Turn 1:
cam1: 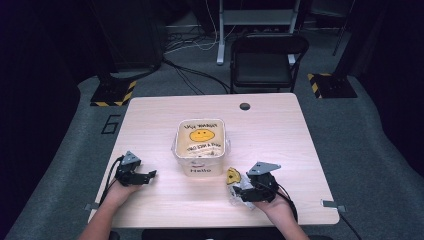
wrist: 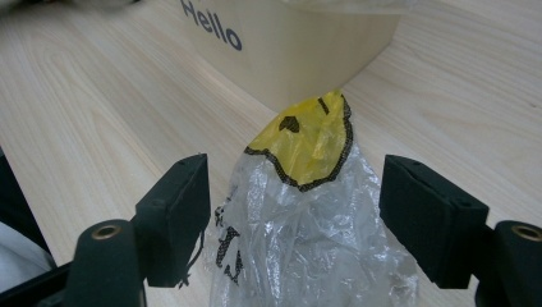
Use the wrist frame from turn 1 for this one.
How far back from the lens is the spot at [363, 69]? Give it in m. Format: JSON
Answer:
{"value_m": 0.228}
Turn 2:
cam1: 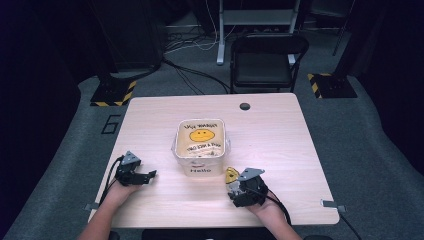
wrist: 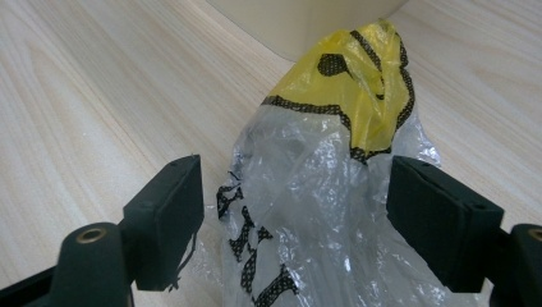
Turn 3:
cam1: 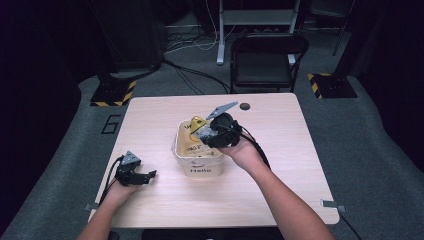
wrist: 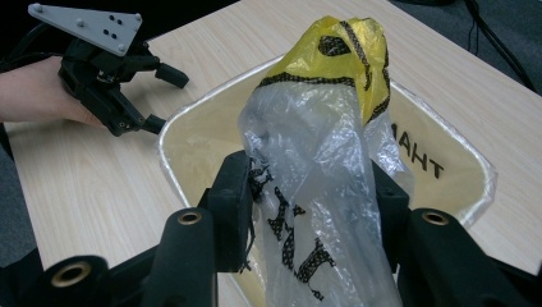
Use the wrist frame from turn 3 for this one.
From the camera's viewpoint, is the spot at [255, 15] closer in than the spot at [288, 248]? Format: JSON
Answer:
{"value": false}
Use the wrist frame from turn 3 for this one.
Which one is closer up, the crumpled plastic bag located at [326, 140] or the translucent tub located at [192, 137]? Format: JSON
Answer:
{"value": "crumpled plastic bag"}
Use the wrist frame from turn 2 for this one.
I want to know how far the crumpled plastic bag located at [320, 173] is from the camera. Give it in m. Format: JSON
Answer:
{"value_m": 0.078}
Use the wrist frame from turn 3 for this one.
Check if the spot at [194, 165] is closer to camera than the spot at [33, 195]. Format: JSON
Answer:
{"value": true}
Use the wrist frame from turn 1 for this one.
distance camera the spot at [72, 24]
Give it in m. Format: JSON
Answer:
{"value_m": 0.295}
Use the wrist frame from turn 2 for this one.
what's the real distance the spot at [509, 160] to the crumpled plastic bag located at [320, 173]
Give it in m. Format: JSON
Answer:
{"value_m": 0.113}
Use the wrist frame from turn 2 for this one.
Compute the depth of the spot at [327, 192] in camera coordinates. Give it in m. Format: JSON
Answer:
{"value_m": 0.077}
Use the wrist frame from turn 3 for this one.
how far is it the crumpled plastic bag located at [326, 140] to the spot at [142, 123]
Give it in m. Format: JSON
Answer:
{"value_m": 0.284}
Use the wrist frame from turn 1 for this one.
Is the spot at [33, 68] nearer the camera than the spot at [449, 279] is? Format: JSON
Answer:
{"value": false}
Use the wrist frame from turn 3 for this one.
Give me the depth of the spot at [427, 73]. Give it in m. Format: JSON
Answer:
{"value_m": 0.389}
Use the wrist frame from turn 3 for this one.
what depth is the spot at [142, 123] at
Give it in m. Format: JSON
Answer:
{"value_m": 0.310}
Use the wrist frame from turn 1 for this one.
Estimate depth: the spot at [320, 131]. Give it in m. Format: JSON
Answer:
{"value_m": 0.141}
